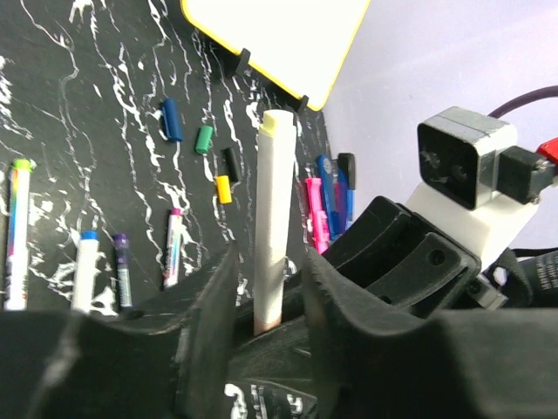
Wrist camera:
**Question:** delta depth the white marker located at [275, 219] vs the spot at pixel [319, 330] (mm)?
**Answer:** Something like 27 millimeters.

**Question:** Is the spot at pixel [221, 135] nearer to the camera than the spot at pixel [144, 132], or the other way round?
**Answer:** It looks like the spot at pixel [144, 132] is nearer.

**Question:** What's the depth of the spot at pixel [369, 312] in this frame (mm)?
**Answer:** Somewhere near 77 millimeters.

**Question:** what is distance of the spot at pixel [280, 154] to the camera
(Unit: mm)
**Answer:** 119 millimeters.

